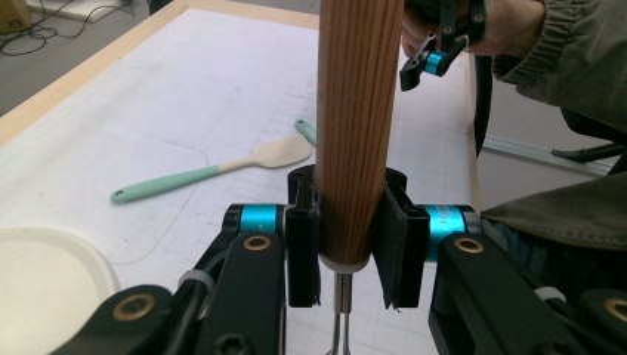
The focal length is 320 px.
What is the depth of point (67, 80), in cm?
43.8
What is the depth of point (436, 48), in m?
0.250
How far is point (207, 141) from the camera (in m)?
0.368
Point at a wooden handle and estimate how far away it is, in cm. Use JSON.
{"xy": [360, 22], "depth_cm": 7.1}
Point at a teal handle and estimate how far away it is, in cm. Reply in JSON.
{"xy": [151, 188], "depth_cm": 31.3}
